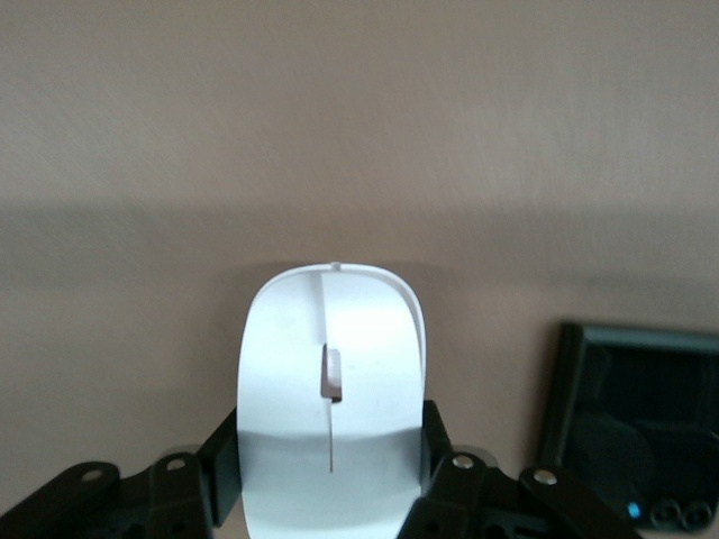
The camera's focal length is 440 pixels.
less depth (the mouse at <333, 404> vs the point at <435, 135>): The mouse at <333, 404>.
measured depth of the point at <181, 304>: 16.0cm.
3D dist the point at <317, 319> to the mouse at <333, 404>: 2.7cm.
depth to the point at <602, 343>: 16.2cm.
camera-to-point at <200, 244> distance: 15.7cm.
lens-to-point at <524, 301> distance: 16.6cm.
the point at <146, 361> distance to camera: 16.3cm.
the point at <317, 319> distance from viewpoint: 13.2cm.
